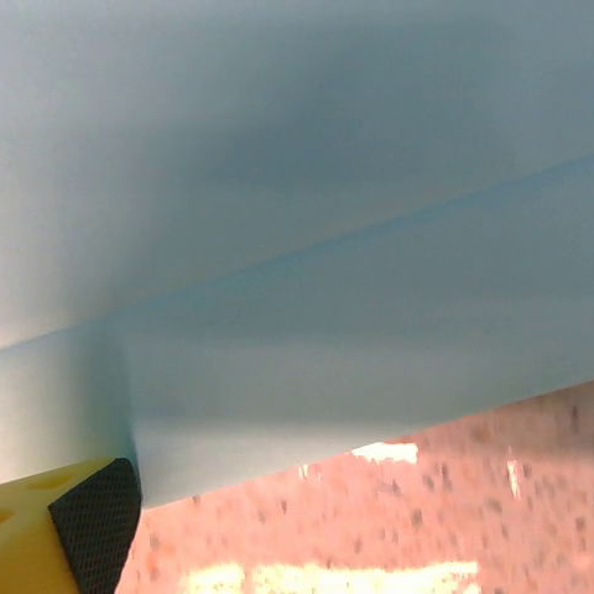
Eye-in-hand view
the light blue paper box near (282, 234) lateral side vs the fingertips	left
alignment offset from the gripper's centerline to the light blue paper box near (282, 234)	1.7 cm to the left / 4.4 cm up
